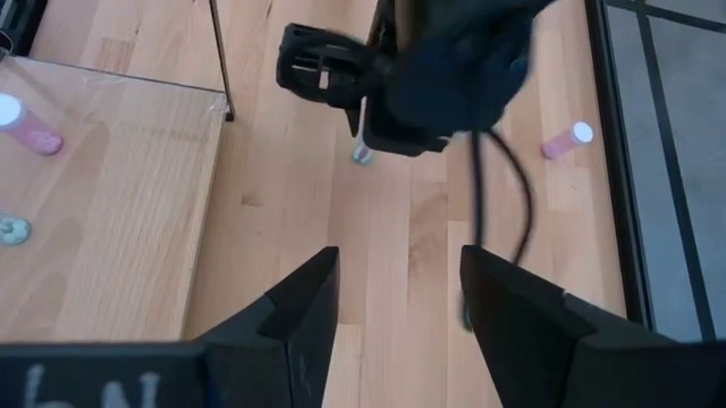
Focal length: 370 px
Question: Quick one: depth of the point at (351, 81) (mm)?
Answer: 278 mm

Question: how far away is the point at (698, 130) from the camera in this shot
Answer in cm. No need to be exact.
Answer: 176 cm

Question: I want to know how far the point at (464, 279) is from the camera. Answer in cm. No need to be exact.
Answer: 10 cm

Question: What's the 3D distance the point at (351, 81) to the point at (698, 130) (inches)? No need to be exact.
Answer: 87 in

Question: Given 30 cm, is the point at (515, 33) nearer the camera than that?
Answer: yep

